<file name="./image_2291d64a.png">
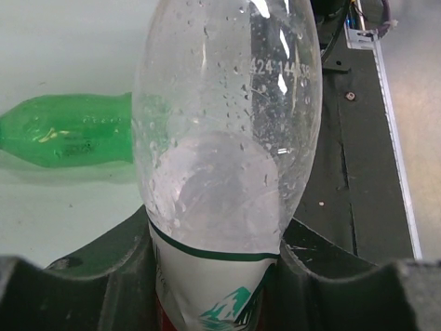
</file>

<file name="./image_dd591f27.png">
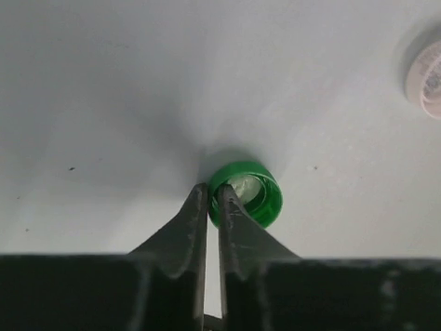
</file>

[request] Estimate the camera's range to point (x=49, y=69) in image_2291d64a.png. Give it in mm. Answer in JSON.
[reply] {"value_mm": 349}
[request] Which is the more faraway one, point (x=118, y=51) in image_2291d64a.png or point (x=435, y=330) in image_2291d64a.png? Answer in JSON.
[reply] {"value": "point (x=118, y=51) in image_2291d64a.png"}
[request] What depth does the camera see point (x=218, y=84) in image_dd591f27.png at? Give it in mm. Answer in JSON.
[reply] {"value_mm": 129}
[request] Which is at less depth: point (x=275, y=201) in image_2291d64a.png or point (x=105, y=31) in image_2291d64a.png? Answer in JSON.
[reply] {"value": "point (x=275, y=201) in image_2291d64a.png"}
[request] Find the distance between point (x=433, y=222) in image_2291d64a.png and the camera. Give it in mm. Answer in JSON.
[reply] {"value_mm": 362}
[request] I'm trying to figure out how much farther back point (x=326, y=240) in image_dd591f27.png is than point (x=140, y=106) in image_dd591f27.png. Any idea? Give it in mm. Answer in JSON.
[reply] {"value_mm": 54}
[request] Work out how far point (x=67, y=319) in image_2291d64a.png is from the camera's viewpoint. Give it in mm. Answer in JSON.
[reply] {"value_mm": 50}
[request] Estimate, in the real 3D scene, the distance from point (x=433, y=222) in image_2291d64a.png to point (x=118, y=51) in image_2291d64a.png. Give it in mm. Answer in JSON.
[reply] {"value_mm": 361}
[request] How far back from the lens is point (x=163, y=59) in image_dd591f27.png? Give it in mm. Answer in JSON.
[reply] {"value_mm": 121}
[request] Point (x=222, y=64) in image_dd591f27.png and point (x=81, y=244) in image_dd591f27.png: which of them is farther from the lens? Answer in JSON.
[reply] {"value": "point (x=81, y=244) in image_dd591f27.png"}
